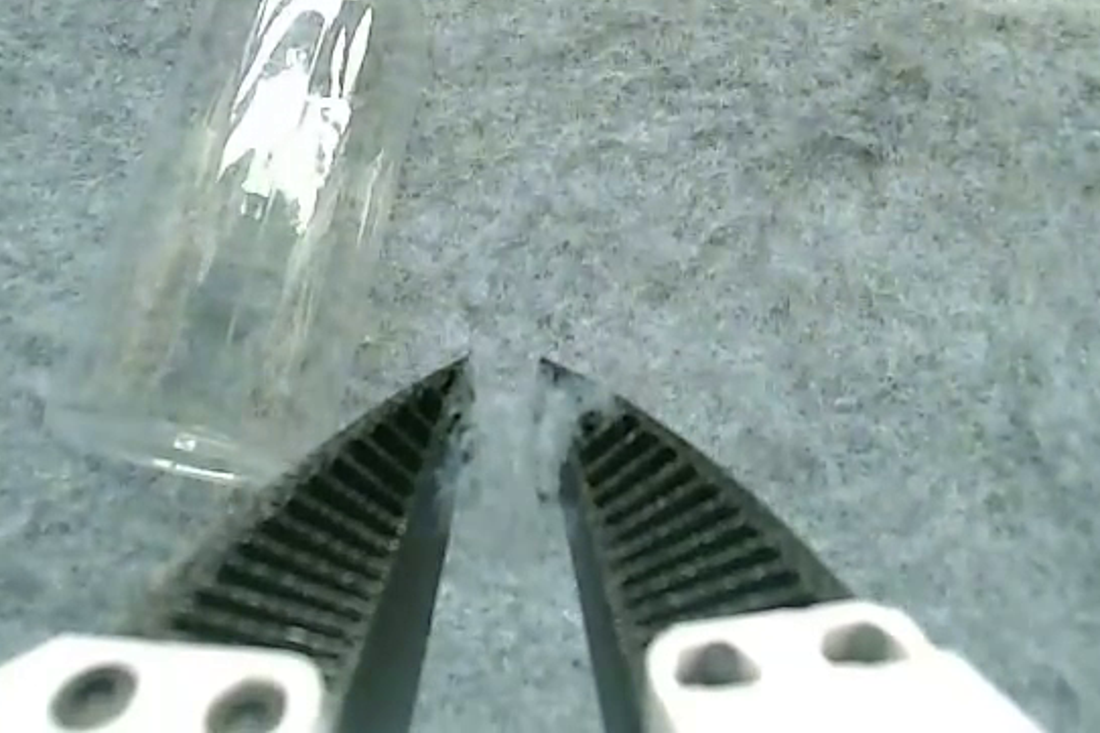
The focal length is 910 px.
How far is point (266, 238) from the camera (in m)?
0.177
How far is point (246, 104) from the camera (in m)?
0.188
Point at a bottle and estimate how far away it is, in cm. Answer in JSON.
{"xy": [212, 368], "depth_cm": 16.6}
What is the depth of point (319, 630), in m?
0.082
